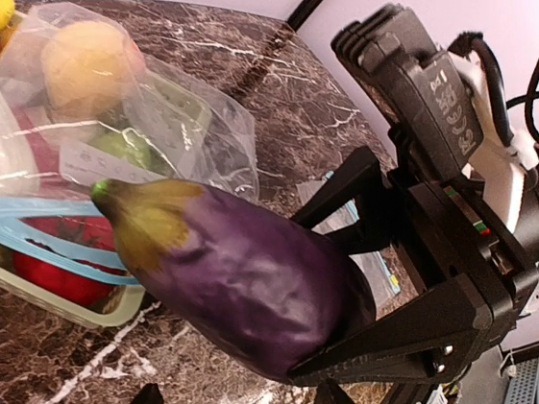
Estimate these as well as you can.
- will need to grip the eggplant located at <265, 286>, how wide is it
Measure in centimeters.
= 5.1
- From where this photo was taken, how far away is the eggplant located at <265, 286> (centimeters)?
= 11.0
